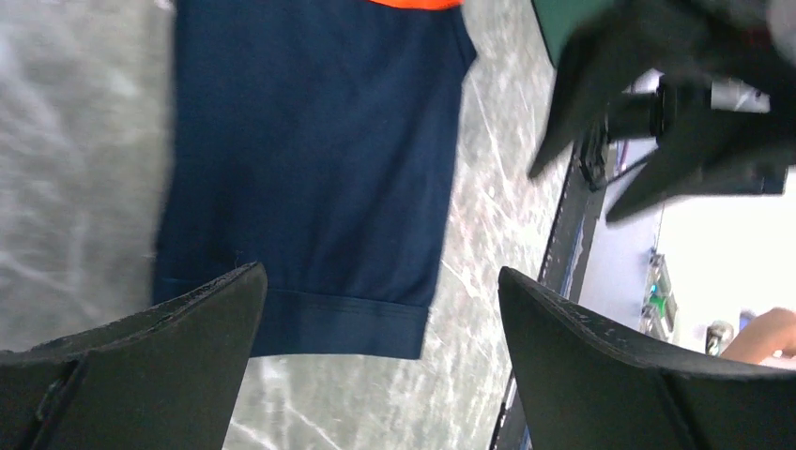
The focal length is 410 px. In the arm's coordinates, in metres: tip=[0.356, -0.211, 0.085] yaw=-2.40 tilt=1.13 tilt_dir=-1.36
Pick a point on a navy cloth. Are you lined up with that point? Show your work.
Navy cloth: at (319, 80)
Where the gripper would land, going straight down: (283, 263)
Error right in the image: about 0.017 m
Error up in the image: about 0.093 m
Image right, in the arm's axes = (cos(yaw), sin(yaw)) = (cos(-2.40), sin(-2.40)) = (-0.737, -0.675)
Image up, in the arm's axes = (-sin(yaw), cos(yaw)) = (0.675, -0.737)
Move = error right * image right + error up * image up = 0.017 * (-0.737, -0.675) + 0.093 * (0.675, -0.737) = (0.050, -0.080) m
Goal = tip + move = (0.356, -0.211) + (0.050, -0.080) = (0.406, -0.291) m
Distance to move = sqrt(0.050^2 + (-0.080)^2) = 0.094 m
Lined up (within 0.02 m)? 0.094 >= 0.02, so no
